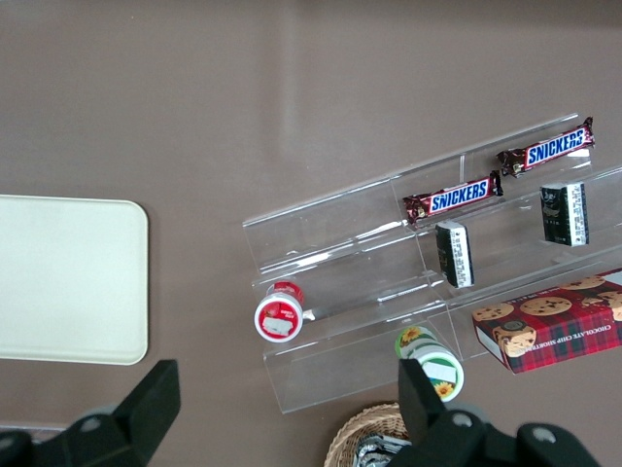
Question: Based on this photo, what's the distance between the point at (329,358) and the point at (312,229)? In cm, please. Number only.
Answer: 18.7

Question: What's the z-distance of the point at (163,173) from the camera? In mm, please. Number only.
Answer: 583

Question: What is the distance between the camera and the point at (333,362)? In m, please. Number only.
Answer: 0.519

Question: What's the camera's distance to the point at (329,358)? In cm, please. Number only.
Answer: 52.2

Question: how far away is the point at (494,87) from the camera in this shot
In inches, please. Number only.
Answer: 22.2

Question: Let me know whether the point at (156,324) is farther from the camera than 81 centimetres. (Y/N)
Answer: N.

